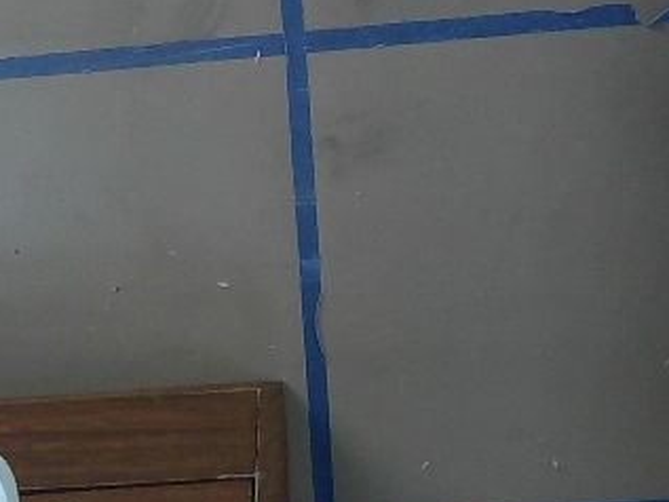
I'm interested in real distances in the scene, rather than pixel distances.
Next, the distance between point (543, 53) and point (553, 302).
about 12 cm
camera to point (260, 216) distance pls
about 46 cm
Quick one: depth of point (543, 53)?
about 45 cm
